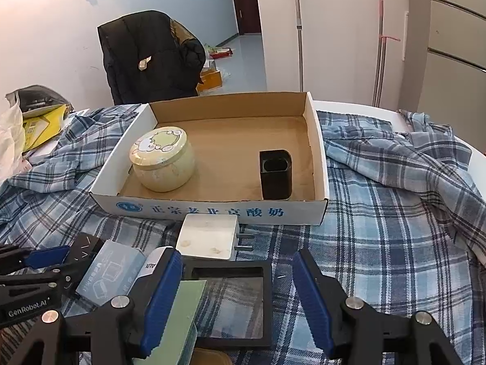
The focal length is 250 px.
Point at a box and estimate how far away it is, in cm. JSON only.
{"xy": [227, 129], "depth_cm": 33.9}
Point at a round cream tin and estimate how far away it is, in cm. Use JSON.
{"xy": [161, 158], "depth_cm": 24.6}
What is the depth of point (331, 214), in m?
0.227
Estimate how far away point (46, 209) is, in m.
0.297
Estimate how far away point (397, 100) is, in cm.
132.2
